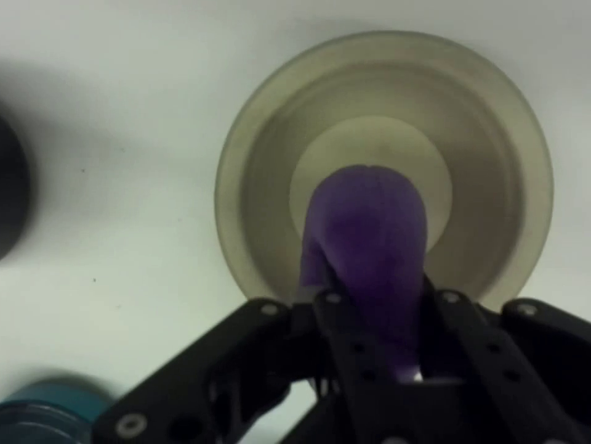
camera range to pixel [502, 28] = 23 cm
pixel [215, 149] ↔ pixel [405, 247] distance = 15 cm
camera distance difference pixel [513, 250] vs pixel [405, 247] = 9 cm
